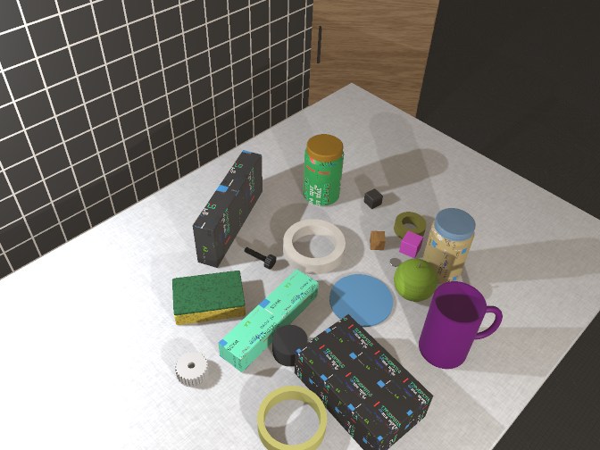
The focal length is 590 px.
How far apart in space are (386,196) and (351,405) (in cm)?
47.3

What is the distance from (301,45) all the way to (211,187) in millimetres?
495

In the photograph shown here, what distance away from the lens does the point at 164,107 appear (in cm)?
121.6

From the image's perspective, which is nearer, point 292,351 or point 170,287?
point 292,351

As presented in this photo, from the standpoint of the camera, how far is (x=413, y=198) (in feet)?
3.689

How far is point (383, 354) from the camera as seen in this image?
0.815m

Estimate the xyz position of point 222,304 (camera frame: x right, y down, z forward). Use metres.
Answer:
(-0.117, 0.120, 0.903)

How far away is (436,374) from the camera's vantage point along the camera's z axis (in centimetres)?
86.5

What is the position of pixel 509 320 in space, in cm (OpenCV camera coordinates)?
(33.3, 15.2, 93.5)

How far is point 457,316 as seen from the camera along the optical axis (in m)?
0.888

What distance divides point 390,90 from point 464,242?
144.7cm

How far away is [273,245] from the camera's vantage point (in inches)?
40.58

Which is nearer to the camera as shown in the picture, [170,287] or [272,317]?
[272,317]

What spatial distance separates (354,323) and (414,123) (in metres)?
0.596

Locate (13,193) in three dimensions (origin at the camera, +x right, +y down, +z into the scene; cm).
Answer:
(-51.0, -5.6, 106.9)

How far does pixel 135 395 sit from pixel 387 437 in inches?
13.83

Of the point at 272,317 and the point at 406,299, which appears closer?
the point at 272,317

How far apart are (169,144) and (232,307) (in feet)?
1.686

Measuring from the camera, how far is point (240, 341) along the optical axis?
2.797ft

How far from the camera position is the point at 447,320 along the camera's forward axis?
79.5 centimetres

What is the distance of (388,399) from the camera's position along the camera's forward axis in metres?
0.769
